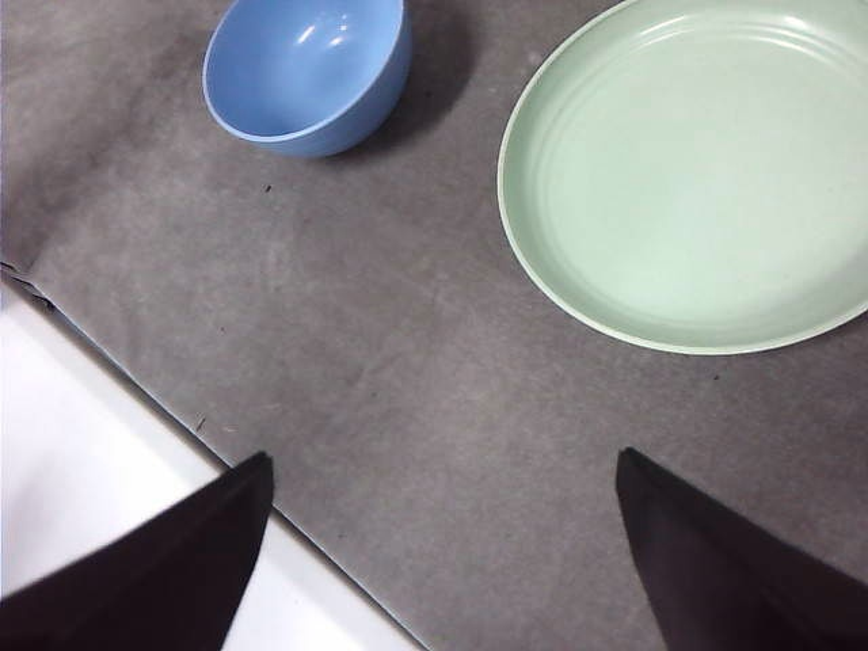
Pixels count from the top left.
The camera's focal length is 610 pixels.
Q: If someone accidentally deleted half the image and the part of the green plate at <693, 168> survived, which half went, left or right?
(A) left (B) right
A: A
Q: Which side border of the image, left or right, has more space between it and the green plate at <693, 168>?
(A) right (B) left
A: B
